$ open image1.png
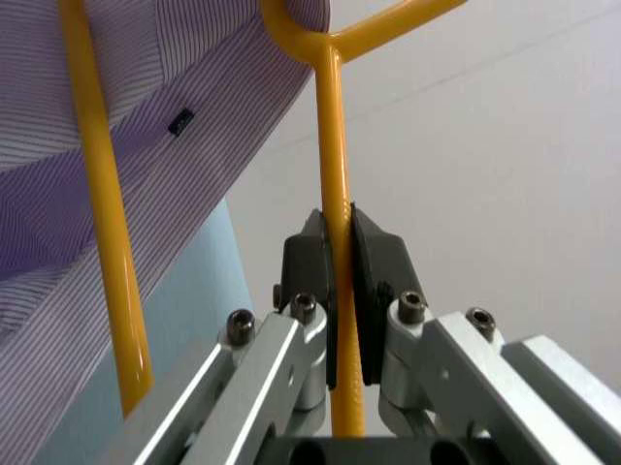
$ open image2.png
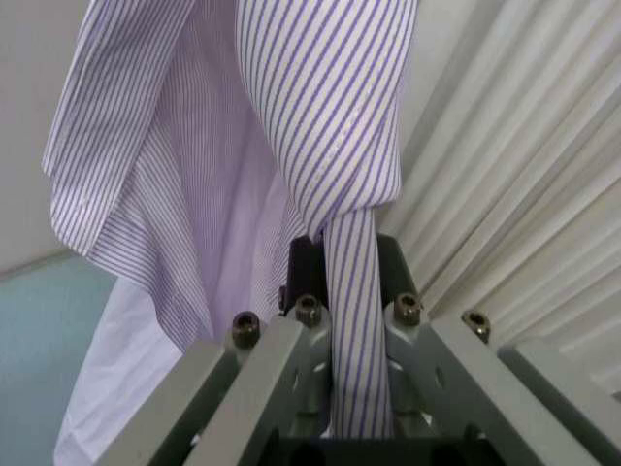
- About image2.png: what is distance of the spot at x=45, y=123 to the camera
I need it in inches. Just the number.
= 12.9
